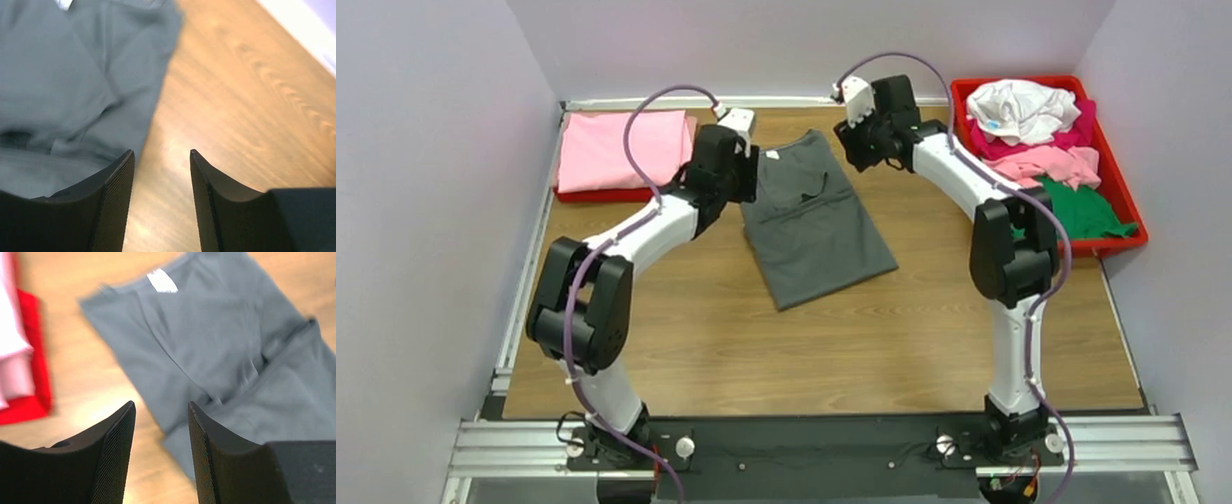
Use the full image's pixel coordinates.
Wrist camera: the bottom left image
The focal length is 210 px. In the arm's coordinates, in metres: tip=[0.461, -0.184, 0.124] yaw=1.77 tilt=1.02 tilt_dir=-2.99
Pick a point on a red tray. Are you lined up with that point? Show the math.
Red tray: pixel (35, 376)
Going straight down, the gripper lands at: (157, 408)
Offset right in the image ≈ -0.142 m
Offset up in the image ≈ 0.036 m
Image right, in the arm's axes = (cos(yaw), sin(yaw)) = (cos(1.77), sin(1.77)) = (-0.198, 0.980)
Image up, in the arm's axes = (-sin(yaw), cos(yaw)) = (-0.980, -0.198)
Move = offset right * image right + offset up * image up = -0.142 * (-0.198, 0.980) + 0.036 * (-0.980, -0.198) = (-0.007, -0.146) m
Goal = tip + move = (0.461, -0.184) + (-0.007, -0.146) = (0.454, -0.330) m
Distance to move = sqrt((-0.007)^2 + (-0.146)^2) = 0.146 m
Lined up (within 0.02 m)? 0.146 >= 0.02, so no
